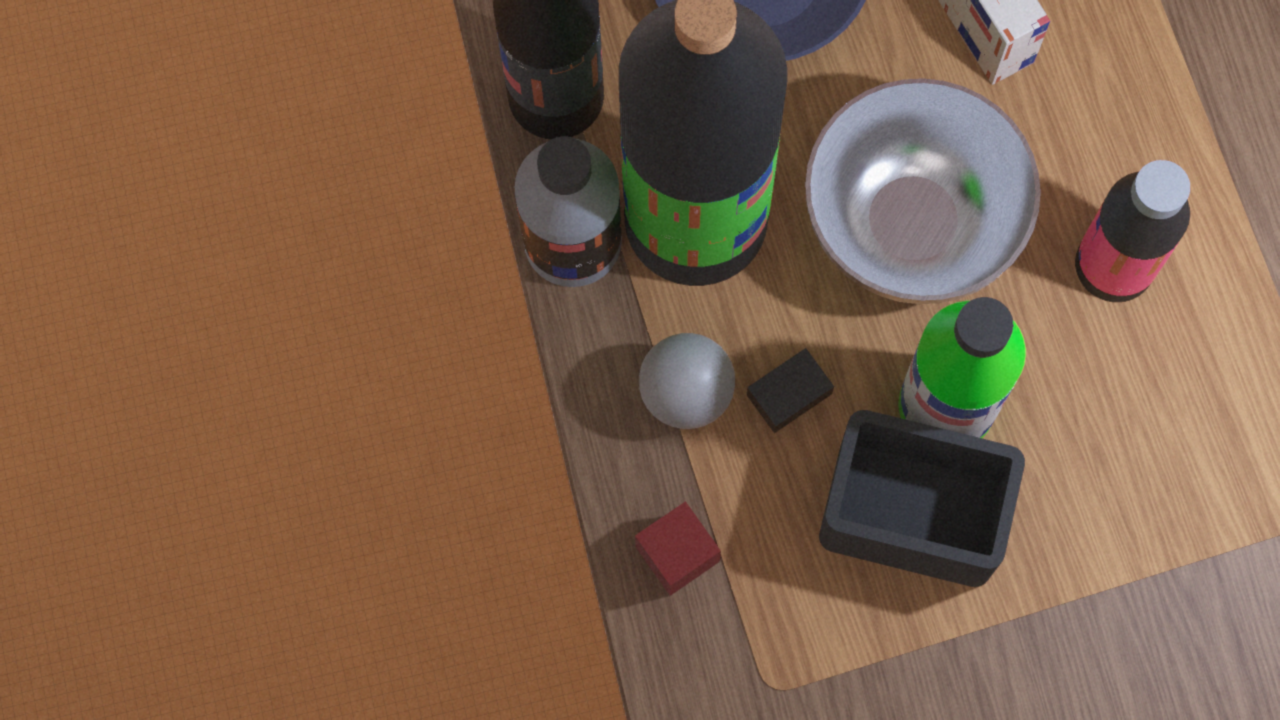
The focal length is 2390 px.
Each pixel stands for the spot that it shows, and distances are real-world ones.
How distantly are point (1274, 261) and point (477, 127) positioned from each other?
1.113 meters

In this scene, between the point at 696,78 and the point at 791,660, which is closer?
the point at 696,78

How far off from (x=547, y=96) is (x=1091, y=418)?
377mm

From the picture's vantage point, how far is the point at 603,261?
1.429m

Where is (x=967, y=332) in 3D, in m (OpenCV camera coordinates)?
(0.173, -0.015, 1.264)

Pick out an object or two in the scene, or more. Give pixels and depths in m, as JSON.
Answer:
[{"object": "block", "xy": [790, 390], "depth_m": 1.417}, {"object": "bottle", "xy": [1134, 232], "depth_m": 1.344}]

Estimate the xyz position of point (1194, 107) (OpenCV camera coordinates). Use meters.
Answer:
(0.343, -0.156, 1.482)

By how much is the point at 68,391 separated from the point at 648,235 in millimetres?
1105

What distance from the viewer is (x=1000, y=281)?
4.769ft

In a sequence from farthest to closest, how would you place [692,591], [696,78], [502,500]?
[502,500] > [692,591] > [696,78]

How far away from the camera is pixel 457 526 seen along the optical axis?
7.549ft

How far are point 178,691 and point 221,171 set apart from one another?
0.521 meters

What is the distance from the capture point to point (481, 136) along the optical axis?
240.6cm

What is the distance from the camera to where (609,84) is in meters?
1.489

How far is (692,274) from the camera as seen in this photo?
1.432m

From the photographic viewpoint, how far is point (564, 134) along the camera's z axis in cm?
147.3

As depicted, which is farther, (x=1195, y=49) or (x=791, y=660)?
(x=1195, y=49)

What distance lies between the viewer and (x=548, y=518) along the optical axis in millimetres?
2302
